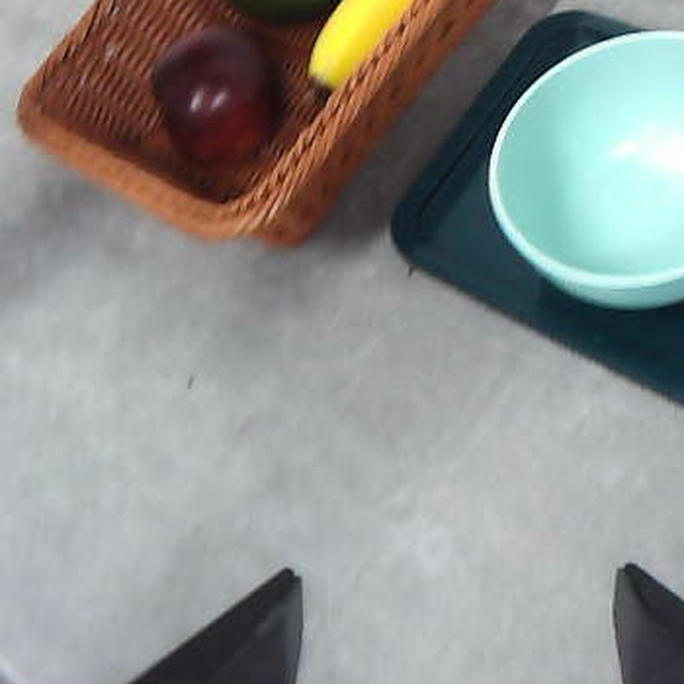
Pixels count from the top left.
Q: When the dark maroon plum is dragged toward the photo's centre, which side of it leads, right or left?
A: right
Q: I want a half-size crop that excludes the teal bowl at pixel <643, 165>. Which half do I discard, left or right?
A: right
